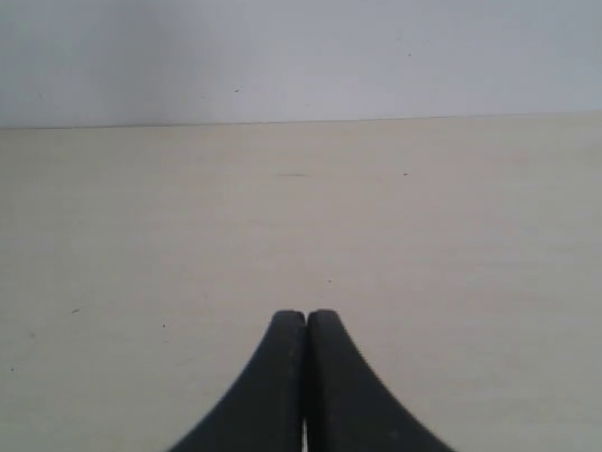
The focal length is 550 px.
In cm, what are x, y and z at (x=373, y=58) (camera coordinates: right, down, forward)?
(8.5, -19.6, 64.0)

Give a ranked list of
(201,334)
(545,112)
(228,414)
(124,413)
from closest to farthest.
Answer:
(228,414), (124,413), (201,334), (545,112)

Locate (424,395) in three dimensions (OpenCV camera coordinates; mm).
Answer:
(72, 99, 331)

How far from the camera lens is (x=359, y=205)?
0.507 m

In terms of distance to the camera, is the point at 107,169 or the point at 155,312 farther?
the point at 107,169

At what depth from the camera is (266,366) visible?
9.3cm

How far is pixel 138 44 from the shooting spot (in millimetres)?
648

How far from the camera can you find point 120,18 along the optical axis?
0.631 m

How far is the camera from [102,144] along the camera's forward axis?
0.636 m

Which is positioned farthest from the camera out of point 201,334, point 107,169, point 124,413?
point 107,169

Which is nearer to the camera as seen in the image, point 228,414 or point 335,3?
point 228,414

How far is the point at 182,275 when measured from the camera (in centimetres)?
43.1

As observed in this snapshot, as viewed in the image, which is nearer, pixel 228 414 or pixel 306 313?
pixel 228 414

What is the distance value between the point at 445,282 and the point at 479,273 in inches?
1.14

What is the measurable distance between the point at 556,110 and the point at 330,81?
276 millimetres

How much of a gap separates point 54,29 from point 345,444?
0.695 metres

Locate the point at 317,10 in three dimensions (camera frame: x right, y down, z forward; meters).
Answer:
(0.019, -0.242, 0.612)

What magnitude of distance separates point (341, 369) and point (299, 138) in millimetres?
557

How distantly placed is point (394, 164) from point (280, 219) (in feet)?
0.498

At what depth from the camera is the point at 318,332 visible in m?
0.105

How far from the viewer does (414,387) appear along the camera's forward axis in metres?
0.335

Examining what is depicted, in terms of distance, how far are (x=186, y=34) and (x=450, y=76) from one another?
1.028 ft

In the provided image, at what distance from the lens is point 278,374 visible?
0.295 ft
